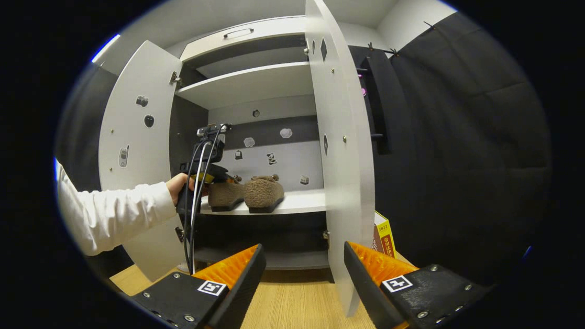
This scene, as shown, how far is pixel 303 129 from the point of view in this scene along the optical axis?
68.3 cm

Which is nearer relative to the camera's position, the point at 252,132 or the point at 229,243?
the point at 229,243

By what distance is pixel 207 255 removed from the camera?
451 millimetres

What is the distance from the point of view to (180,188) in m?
0.31

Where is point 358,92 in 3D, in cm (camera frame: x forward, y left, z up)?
(13.1, -5.9, 7.4)

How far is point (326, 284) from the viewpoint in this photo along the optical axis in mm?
395

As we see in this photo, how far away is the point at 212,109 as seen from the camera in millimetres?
683

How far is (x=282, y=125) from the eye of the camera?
0.69m

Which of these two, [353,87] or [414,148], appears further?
[414,148]

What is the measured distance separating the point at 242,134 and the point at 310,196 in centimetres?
42.1

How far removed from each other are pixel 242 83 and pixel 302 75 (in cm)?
20.5

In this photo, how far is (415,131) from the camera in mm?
731

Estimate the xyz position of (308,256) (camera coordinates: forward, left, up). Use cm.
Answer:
(43.5, -4.6, -31.6)

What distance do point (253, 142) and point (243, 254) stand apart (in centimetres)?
62.3

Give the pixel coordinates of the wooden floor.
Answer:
(300, 309)

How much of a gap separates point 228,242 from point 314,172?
1.577ft

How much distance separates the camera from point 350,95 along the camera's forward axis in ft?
0.43

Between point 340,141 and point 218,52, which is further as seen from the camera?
point 218,52

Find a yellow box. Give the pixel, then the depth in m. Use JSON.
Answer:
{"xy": [384, 238], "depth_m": 0.400}
